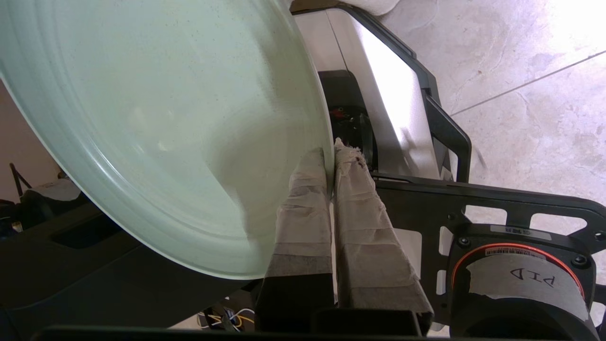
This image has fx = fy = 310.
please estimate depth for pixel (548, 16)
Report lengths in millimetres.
It's 511 mm away.

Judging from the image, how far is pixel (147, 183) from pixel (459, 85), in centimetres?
Roughly 61.9 cm in a straight line.

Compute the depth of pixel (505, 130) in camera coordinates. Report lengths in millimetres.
Its depth is about 608 mm.

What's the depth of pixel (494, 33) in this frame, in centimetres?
Close to 55.6 cm.

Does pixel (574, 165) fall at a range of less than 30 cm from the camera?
no

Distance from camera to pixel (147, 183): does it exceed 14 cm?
yes

